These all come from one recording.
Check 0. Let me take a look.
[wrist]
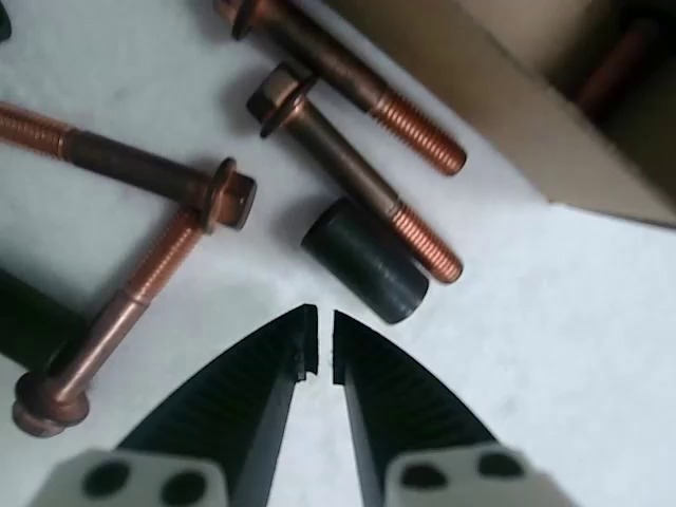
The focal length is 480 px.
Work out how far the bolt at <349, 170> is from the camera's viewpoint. Maybe 13 cm.
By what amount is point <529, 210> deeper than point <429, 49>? 3 cm more distance.
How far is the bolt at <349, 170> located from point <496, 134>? Best guess: 4 cm.
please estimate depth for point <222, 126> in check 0 Its depth is about 13 cm.
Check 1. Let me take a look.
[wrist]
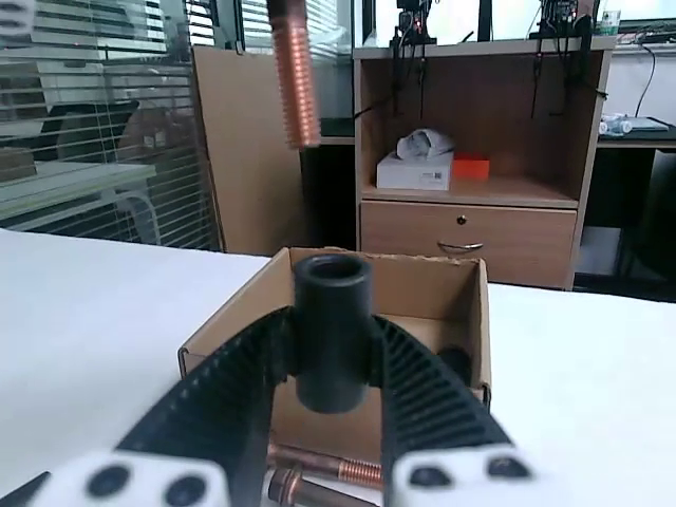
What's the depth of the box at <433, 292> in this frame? It's roughly 33 cm from the lens.
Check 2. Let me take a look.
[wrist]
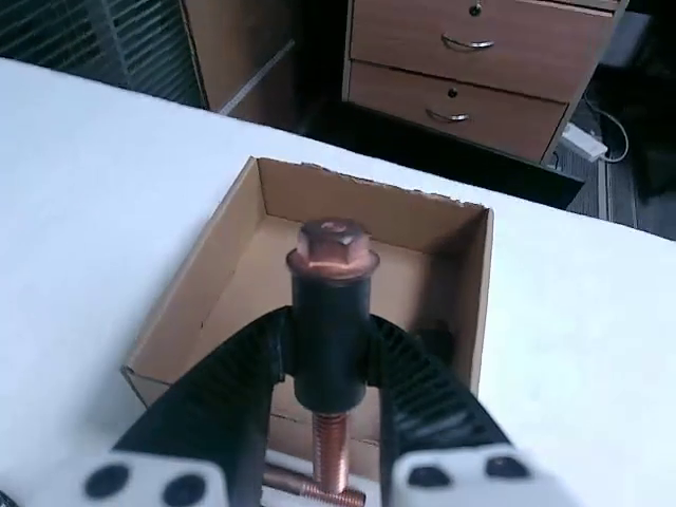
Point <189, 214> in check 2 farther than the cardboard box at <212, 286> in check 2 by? About 5 cm further away.
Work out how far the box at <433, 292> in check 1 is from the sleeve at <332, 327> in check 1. Roughly 23 cm in a straight line.
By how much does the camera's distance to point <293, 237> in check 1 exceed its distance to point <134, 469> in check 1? That's about 114 cm.
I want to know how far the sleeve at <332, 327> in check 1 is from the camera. Approximately 11 cm.
